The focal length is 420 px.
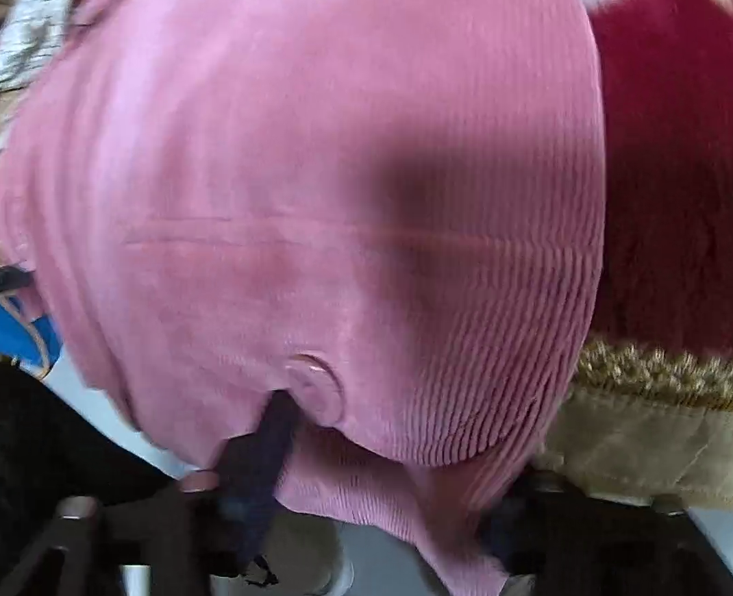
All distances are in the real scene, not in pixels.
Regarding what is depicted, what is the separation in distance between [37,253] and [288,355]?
18.6 centimetres

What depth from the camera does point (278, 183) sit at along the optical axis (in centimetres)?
8.3

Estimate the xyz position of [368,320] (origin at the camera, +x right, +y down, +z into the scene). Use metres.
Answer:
(0.000, 0.004, 0.082)

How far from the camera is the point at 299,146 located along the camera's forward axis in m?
0.078

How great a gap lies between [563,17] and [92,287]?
19.0cm

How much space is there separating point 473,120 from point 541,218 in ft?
0.064

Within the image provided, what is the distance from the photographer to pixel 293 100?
7.7 centimetres

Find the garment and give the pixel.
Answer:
[326, 115]

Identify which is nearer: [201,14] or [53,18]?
[201,14]

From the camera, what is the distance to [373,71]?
0.069 m

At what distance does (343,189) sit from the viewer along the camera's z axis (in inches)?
2.97

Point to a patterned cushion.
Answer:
[38,11]

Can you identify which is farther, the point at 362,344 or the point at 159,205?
the point at 159,205

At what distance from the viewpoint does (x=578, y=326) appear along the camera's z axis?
0.063m

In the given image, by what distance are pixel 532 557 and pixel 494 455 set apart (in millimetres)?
23

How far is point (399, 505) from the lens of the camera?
10.1 centimetres

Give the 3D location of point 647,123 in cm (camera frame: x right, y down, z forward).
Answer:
(5.0, -3.1, 5.8)

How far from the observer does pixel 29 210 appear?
0.174 m
